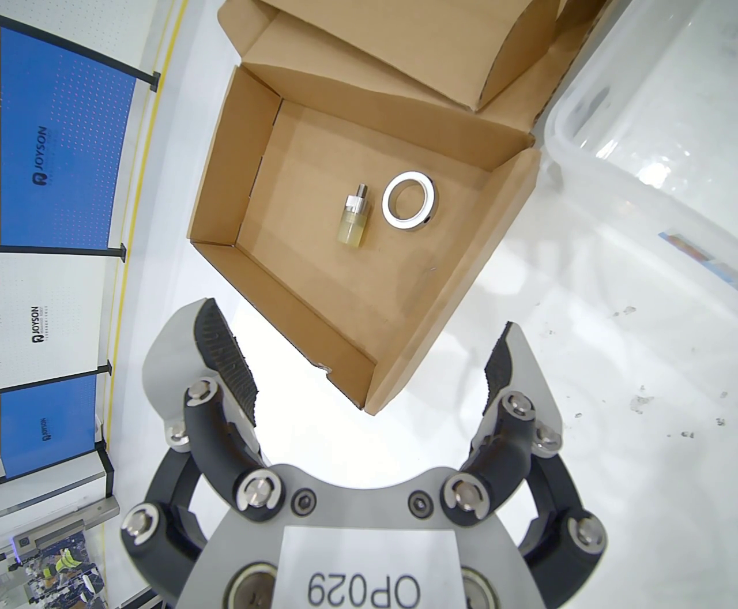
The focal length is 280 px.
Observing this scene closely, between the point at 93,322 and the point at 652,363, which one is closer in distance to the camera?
the point at 652,363

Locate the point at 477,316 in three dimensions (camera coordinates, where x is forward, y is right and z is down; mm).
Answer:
(234, 105, 9)

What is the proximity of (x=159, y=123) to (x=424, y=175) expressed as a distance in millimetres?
2113

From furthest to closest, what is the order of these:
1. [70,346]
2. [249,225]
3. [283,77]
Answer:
[70,346] > [249,225] > [283,77]

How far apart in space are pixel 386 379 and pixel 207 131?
5.567 ft

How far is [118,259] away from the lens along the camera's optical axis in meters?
2.122

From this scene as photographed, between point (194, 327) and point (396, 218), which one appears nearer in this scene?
point (194, 327)

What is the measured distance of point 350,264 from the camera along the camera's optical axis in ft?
0.970

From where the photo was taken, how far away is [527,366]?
0.097 meters

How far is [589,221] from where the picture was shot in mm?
187

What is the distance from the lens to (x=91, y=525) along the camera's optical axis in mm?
2821

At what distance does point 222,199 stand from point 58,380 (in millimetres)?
3210

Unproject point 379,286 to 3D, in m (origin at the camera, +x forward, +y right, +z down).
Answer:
(0.280, 0.025, -0.020)

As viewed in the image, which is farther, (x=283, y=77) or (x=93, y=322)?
(x=93, y=322)

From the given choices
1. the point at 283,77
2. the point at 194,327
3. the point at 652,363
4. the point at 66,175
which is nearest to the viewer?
the point at 194,327

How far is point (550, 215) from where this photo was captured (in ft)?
0.654

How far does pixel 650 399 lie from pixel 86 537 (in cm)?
513.7

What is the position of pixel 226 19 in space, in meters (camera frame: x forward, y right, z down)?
(0.264, -0.134, -0.299)

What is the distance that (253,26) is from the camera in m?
0.245

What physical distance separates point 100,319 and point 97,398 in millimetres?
995

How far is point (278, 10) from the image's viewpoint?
241 millimetres

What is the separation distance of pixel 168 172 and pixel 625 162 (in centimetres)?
206.7

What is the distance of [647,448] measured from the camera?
0.176m
